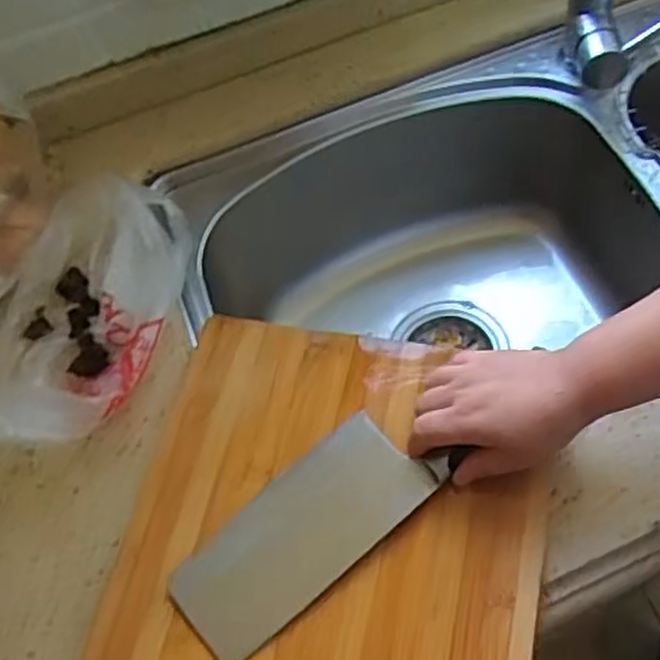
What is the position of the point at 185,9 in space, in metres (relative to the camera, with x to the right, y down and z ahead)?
(-0.125, -0.289, 0.709)

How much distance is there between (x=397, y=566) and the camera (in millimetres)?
495

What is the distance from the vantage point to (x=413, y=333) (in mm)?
887

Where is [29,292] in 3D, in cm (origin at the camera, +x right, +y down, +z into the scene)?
(-23.7, -3.0, 65.4)

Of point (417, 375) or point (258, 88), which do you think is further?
point (258, 88)

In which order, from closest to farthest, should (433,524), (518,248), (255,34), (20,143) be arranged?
(433,524)
(20,143)
(255,34)
(518,248)

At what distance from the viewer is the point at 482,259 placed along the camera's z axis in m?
0.884

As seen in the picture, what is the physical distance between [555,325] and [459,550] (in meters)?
0.420

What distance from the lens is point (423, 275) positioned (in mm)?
904

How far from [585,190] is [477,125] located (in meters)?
0.132

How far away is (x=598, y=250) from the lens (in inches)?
30.65

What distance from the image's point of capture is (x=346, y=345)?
1.949ft

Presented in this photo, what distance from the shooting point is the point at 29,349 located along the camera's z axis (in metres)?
0.644

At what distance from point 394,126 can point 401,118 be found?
1.1 cm

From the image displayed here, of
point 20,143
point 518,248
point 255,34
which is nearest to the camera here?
point 20,143

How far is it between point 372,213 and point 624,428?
1.316ft

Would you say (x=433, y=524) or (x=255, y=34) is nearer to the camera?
(x=433, y=524)

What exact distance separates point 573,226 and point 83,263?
1.605 feet

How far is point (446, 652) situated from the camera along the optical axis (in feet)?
1.531

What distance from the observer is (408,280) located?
908 millimetres

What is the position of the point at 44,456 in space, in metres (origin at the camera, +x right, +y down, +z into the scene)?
(-0.211, 0.096, 0.611)

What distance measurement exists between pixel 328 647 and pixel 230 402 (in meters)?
0.193
